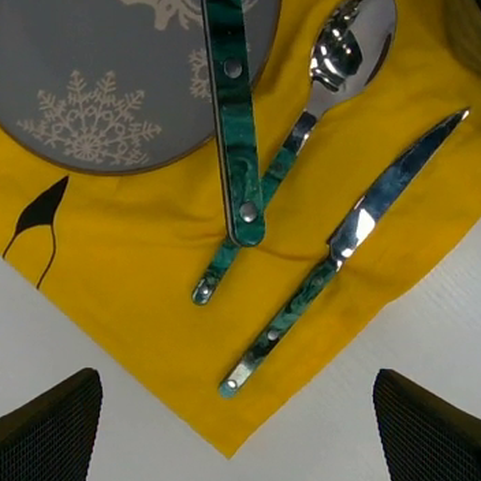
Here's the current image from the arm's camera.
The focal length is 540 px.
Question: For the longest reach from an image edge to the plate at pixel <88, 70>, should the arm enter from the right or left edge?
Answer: right

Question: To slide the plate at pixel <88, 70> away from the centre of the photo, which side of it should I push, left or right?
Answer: right

